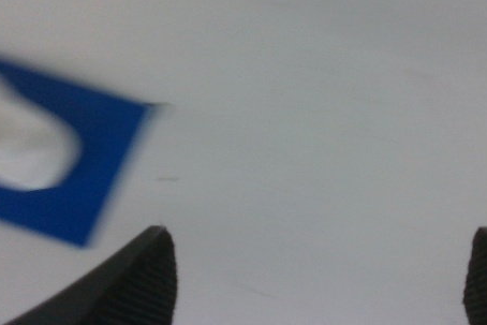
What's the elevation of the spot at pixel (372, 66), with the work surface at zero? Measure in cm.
0.0cm.
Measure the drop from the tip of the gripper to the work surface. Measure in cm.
21.5cm.
